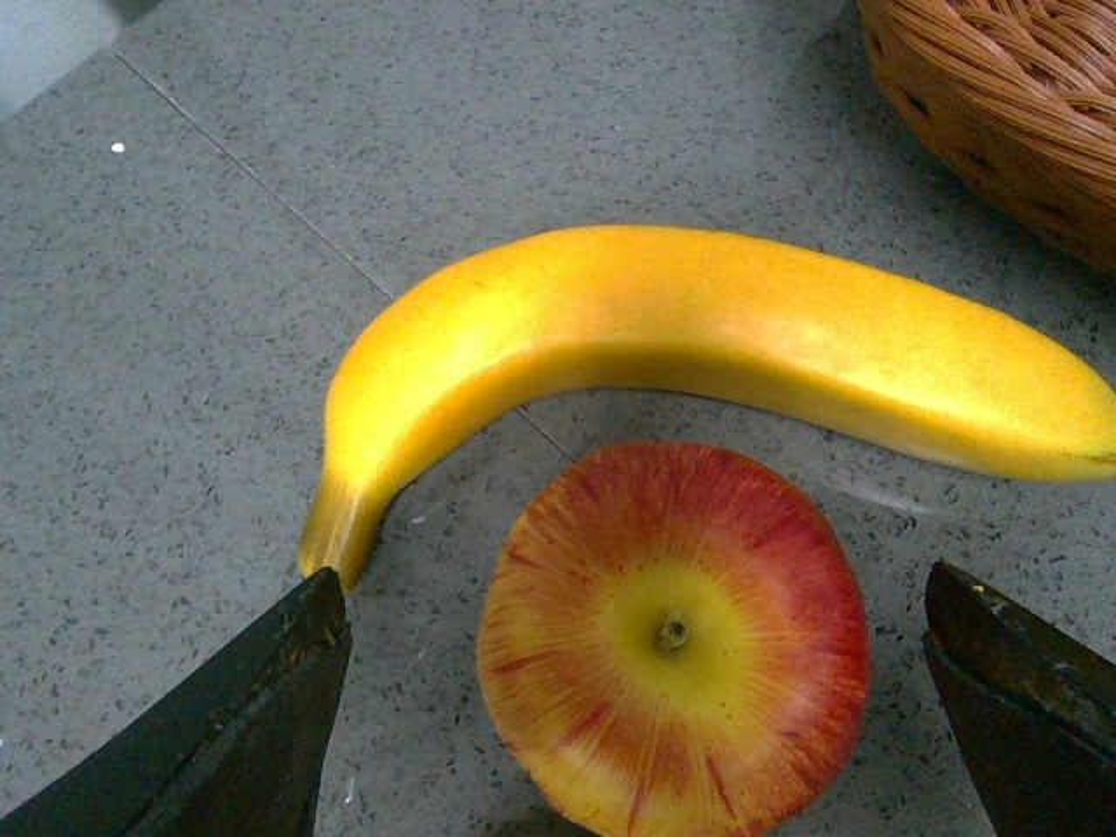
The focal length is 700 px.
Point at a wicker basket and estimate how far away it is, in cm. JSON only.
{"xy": [1001, 86], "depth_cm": 13.8}
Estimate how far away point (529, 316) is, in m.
0.165
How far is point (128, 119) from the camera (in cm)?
25.8
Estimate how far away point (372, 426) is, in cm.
16.9
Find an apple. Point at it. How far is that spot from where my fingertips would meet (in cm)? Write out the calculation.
Where the fingertips would meet: at (618, 575), depth ≈ 10.2 cm
Apple: at (672, 637), depth ≈ 10.7 cm
Forward = object depth - fingertip depth = 10.7 - 10.2 = 0.5 cm
Right of the fingertips ≈ 0.9 cm
Down from the fingertips ≈ 1.1 cm
Distance = √(forward² + right² + down²) = √(0.5² + 0.9² + 1.1²) = 1.5 cm
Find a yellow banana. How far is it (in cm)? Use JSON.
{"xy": [865, 353], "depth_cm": 15.2}
